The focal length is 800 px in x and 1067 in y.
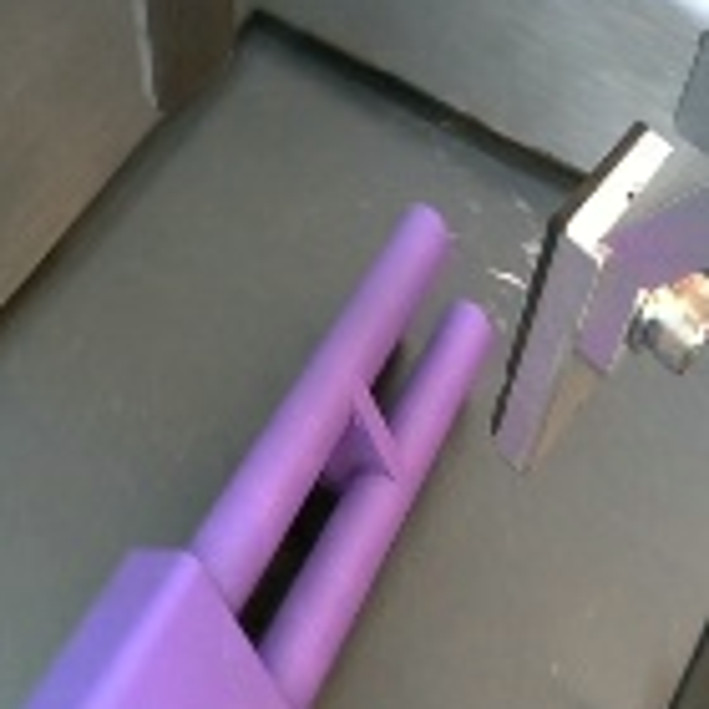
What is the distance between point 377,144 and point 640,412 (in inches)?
4.70

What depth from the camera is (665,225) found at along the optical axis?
0.10m

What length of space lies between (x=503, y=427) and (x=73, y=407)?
0.15 m

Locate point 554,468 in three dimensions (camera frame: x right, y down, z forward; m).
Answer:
(0.059, 0.026, 0.242)

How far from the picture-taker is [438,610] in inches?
8.50

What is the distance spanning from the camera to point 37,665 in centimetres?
19.5

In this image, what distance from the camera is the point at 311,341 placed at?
0.26 meters

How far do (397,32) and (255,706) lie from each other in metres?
0.21

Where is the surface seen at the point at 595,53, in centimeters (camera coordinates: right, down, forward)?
(8.4, -8.0, 28.9)

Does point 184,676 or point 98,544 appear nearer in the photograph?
point 184,676

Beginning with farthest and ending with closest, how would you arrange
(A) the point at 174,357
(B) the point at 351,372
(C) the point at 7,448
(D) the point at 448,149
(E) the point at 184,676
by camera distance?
(D) the point at 448,149
(A) the point at 174,357
(C) the point at 7,448
(B) the point at 351,372
(E) the point at 184,676

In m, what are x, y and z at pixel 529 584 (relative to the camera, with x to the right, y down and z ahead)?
(0.048, 0.048, 0.223)

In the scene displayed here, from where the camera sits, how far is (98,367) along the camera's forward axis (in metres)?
0.24

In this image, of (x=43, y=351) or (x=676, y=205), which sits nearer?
(x=676, y=205)

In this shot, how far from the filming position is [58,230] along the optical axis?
10.00 inches

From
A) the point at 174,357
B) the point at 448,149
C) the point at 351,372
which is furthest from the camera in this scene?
the point at 448,149

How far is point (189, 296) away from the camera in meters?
0.26

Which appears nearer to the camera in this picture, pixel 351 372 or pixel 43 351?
pixel 351 372

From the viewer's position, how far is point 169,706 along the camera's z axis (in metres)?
0.15

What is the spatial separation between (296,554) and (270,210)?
0.336ft

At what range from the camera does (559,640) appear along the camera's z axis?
8.49 inches

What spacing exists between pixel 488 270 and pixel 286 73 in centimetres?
10.4
